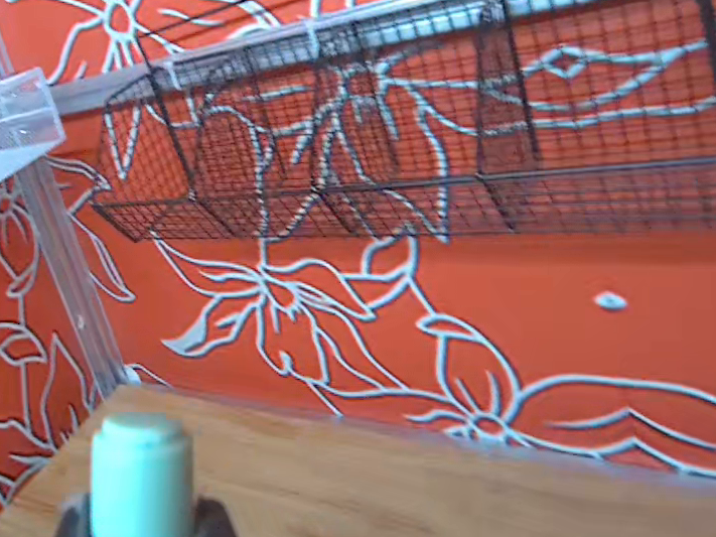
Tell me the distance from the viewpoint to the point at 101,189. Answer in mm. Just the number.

795

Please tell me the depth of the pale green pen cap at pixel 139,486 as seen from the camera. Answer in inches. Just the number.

3.3

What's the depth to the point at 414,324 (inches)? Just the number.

28.7

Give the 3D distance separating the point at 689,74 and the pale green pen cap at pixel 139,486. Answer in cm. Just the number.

52.9

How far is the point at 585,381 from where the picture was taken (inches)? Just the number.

27.1

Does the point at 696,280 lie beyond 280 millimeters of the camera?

yes

